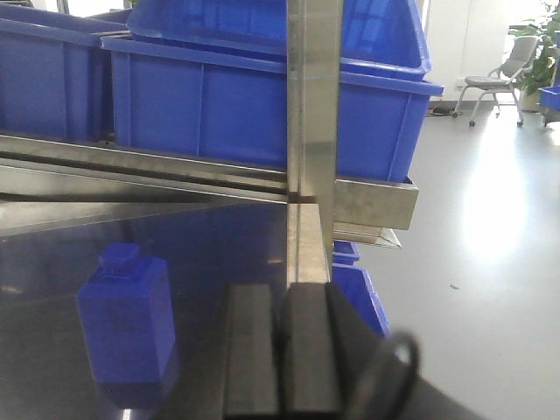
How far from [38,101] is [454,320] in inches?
51.26

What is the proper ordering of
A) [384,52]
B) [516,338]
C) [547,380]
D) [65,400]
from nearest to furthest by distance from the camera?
[65,400]
[384,52]
[547,380]
[516,338]

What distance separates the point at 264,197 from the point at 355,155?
0.149m

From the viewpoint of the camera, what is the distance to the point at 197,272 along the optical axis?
41.2 centimetres

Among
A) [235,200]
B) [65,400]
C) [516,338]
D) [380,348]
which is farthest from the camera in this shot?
[516,338]

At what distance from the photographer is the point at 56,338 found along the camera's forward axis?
328mm

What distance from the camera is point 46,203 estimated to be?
0.574m

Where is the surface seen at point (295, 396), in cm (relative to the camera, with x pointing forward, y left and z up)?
(7.7, -0.3, -3.5)

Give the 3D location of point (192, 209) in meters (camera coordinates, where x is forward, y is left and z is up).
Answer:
(0.557, 0.112, -0.017)

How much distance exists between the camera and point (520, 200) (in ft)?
7.496

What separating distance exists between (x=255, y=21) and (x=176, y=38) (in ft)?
1.035

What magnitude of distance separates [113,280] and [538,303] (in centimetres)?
157.6

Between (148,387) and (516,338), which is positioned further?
(516,338)

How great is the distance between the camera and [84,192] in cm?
59.4

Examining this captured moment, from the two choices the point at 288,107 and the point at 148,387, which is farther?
the point at 288,107

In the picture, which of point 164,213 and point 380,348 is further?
point 164,213

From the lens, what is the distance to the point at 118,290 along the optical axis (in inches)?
10.40

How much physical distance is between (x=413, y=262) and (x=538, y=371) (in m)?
0.608

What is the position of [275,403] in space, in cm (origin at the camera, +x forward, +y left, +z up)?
(7.5, 0.1, -3.5)

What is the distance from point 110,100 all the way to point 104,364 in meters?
0.480

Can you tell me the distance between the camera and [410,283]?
1.602 metres

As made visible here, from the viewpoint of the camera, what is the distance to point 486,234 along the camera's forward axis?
194.5 centimetres

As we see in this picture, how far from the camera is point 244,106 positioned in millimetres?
607
